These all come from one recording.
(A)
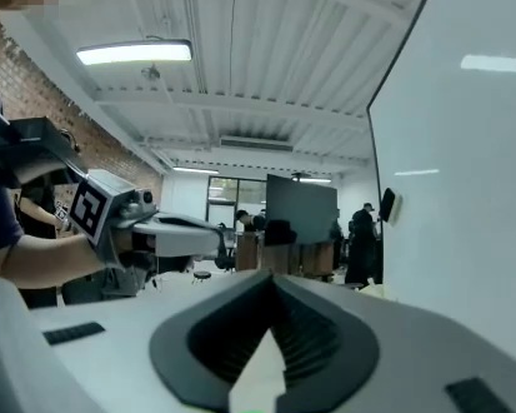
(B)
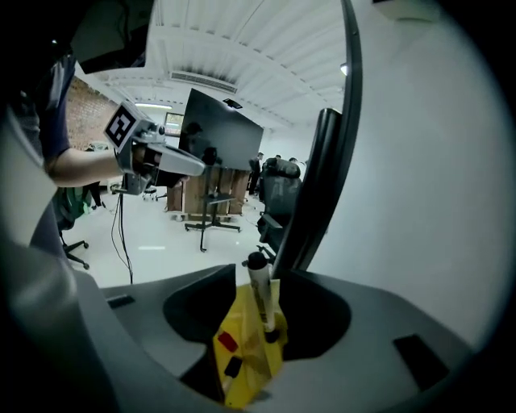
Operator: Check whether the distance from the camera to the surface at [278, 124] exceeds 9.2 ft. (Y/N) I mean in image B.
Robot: Y.
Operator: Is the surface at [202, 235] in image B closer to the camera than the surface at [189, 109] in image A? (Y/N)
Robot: Y.
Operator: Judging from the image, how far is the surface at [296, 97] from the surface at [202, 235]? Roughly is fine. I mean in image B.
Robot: Roughly 11 ft.
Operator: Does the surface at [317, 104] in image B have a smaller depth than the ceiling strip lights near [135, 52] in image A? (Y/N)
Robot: N.
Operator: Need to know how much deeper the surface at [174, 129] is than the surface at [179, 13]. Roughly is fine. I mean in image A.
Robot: Roughly 8 ft.
